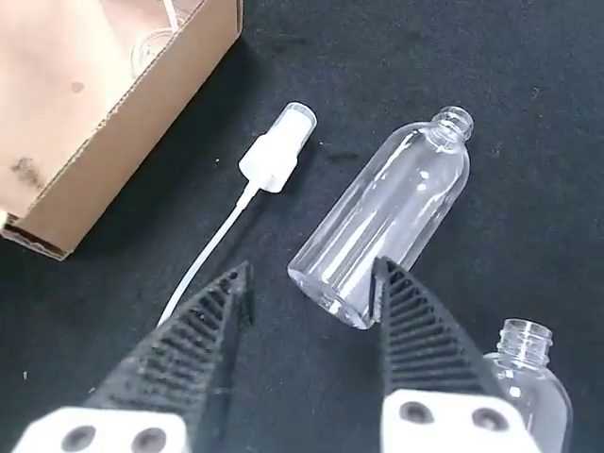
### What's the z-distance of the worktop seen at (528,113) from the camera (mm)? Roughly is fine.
227 mm

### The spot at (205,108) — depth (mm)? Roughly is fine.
219 mm

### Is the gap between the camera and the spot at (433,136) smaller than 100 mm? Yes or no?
no

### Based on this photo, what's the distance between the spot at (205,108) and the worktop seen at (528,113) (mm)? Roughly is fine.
170 mm

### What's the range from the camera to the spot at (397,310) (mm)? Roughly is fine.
111 mm

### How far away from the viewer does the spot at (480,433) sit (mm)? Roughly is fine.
73 mm

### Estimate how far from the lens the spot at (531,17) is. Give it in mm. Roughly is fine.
247 mm

